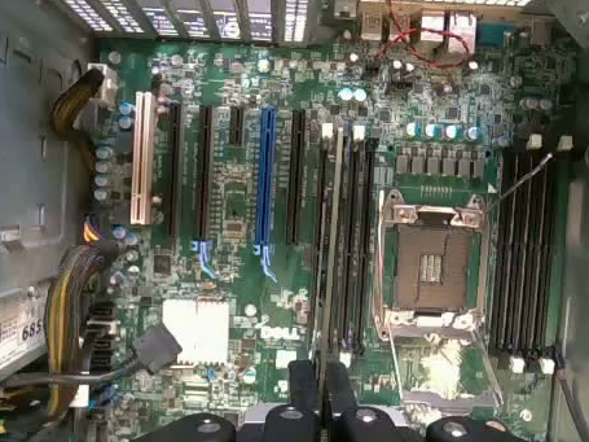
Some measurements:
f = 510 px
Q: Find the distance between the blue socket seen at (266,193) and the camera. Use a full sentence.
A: Judging by eye, the blue socket seen at (266,193) is 13.1 inches from the camera.
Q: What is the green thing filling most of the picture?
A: A computer motherboard
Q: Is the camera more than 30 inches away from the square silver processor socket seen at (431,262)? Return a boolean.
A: False
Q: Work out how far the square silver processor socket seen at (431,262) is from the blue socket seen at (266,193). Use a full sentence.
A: The real-world distance between the square silver processor socket seen at (431,262) and the blue socket seen at (266,193) is approximately 4.8 inches.
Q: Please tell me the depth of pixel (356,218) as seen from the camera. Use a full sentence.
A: In this image, the depth of pixel (356,218) is roughly 13.5 inches.
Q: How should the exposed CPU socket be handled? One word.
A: Gently
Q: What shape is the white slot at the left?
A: It is a long, narrow rectangle.
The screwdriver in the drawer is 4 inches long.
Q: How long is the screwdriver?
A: 4 inches
